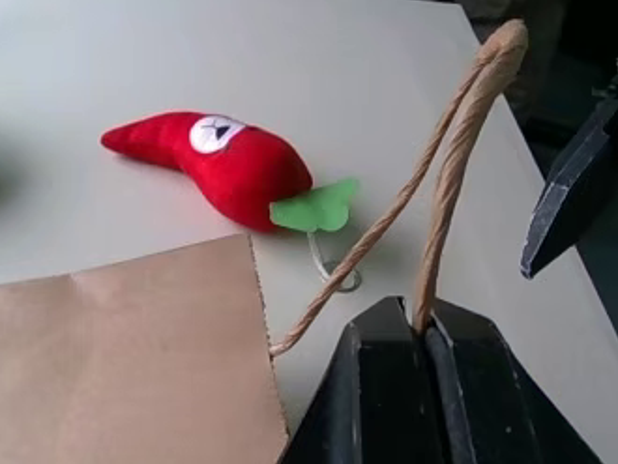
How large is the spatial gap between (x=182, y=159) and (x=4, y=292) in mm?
125

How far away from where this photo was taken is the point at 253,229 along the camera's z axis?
1.079 ft

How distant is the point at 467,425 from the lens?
6.4 cm

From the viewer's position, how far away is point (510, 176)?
1.291 ft

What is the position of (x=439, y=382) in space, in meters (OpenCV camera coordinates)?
(0.013, 0.015, 0.072)

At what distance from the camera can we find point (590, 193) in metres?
0.225

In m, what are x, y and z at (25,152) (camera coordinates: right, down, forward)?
(-0.132, -0.037, 0.355)

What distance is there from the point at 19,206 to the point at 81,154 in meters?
0.049

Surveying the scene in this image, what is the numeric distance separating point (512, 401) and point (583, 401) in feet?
0.669

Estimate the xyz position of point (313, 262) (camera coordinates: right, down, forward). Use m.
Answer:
(0.002, 0.014, 0.323)

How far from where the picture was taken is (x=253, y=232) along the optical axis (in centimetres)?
33.3

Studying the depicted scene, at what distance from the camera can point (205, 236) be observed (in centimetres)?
32.7

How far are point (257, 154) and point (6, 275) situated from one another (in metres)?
0.113

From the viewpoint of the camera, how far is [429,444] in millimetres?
63

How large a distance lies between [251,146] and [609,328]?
0.167m

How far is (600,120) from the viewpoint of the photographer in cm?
22.8

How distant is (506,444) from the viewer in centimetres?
6.3
